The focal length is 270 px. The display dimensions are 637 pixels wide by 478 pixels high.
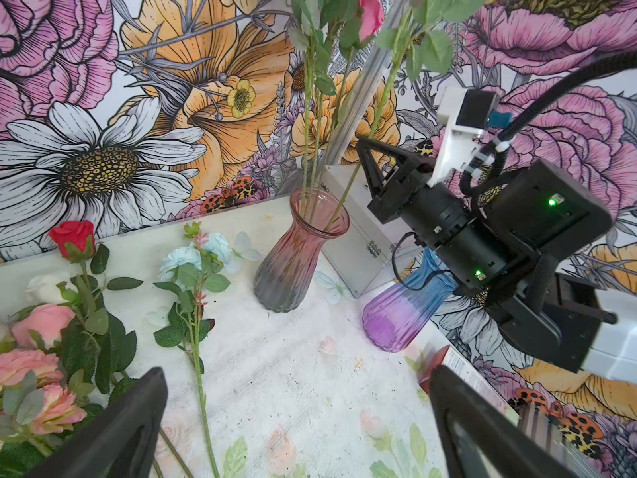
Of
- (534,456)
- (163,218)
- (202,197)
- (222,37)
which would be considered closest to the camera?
(534,456)

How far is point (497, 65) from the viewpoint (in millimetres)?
530

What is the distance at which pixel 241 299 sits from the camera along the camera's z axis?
0.500 m

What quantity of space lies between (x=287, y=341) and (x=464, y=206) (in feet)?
1.151

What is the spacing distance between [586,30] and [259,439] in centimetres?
77.1

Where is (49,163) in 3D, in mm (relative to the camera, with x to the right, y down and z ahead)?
(-371, -96, 342)

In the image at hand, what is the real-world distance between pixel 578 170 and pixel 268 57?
58.1 centimetres

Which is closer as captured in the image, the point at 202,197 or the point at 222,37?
the point at 222,37

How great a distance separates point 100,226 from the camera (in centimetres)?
46.0

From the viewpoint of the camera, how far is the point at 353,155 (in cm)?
78.8

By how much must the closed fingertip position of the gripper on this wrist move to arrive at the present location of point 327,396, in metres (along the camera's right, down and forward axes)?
(0.019, 0.197, 0.356)

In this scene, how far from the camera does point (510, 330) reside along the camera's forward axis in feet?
0.879

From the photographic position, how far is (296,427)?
404mm

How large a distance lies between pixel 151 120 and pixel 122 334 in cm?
30.4

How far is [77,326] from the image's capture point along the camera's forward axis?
334mm

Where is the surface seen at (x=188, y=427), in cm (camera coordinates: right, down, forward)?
(-17.1, 23.1, 34.7)

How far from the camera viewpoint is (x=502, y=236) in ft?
0.856

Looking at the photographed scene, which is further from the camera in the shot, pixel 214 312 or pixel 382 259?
pixel 382 259

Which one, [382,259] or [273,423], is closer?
[273,423]

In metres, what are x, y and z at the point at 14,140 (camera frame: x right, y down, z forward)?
(-0.374, -0.113, 0.301)

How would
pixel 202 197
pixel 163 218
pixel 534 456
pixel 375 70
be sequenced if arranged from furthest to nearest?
pixel 375 70 > pixel 202 197 > pixel 163 218 > pixel 534 456

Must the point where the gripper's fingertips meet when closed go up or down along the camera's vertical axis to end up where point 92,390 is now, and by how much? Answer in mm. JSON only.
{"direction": "down", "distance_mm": 116}

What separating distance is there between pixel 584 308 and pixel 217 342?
0.447 meters

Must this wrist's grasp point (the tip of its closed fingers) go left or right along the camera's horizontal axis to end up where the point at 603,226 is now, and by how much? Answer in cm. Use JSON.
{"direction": "right", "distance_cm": 22.8}

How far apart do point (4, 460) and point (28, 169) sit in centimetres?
31.1

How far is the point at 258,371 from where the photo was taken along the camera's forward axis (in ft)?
1.414

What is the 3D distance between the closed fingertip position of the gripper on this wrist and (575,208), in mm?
256
